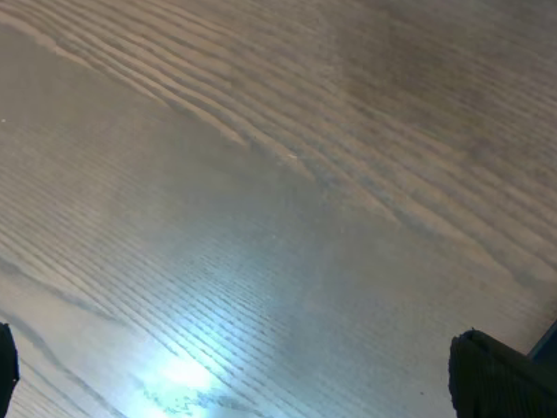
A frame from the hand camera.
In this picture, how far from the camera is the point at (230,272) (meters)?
0.363 meters

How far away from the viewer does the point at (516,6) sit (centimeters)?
34.4 centimeters

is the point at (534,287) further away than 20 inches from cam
no

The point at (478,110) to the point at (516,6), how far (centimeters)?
8.3 centimeters

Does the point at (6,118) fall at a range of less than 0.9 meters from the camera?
yes

